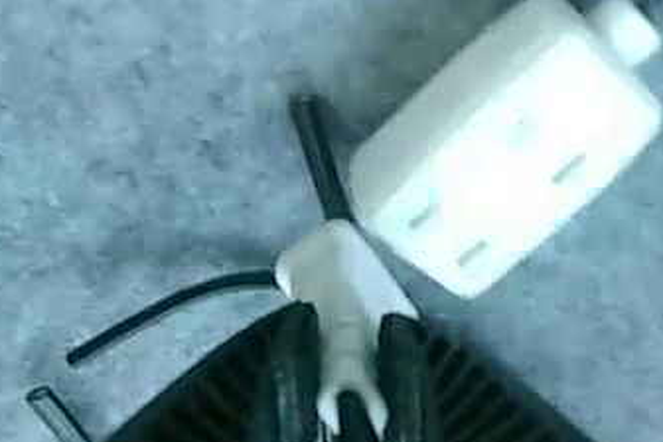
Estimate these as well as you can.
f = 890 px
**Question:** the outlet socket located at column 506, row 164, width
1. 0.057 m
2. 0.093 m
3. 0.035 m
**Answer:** 3.

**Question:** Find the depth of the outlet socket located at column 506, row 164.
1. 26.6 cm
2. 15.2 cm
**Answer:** 2.

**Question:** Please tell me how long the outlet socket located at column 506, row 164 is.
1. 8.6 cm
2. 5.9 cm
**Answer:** 2.

